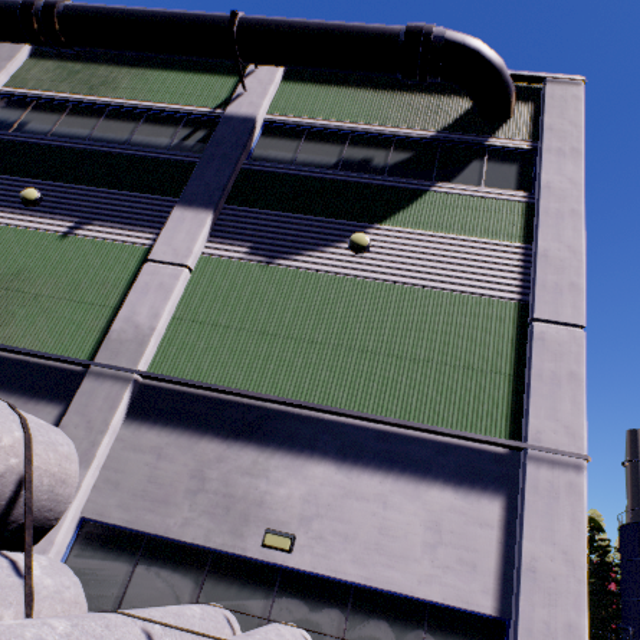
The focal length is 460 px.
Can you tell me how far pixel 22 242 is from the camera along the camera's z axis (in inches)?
443

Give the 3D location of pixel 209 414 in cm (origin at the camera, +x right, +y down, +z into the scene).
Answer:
(-196, 174, 847)

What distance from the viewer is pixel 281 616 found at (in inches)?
266

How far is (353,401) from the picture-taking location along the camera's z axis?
8231mm

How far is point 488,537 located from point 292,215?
7.69 meters

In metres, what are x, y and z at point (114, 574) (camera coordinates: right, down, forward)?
(-3.23, 4.06, 7.41)

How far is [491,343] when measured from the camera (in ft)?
27.8

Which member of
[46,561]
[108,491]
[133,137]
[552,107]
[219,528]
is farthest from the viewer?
[133,137]

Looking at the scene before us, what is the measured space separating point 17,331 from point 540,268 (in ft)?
34.9

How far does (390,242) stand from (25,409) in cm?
782

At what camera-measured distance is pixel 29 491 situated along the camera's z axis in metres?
6.03

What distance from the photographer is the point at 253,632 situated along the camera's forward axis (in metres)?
4.86

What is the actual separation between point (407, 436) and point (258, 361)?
124 inches

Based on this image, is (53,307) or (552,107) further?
(552,107)

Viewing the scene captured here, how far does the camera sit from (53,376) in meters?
9.31

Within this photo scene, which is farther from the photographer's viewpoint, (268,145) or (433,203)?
(268,145)

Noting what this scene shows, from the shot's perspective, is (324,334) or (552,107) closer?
(324,334)

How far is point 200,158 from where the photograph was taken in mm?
11736

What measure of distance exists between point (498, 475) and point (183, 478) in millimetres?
5302

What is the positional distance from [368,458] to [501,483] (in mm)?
2215

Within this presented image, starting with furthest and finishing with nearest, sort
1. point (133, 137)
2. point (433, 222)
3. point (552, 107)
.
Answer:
point (133, 137), point (552, 107), point (433, 222)

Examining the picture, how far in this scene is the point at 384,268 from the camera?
9.66m

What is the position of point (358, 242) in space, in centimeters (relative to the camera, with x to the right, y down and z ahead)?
(86, -161, 975)
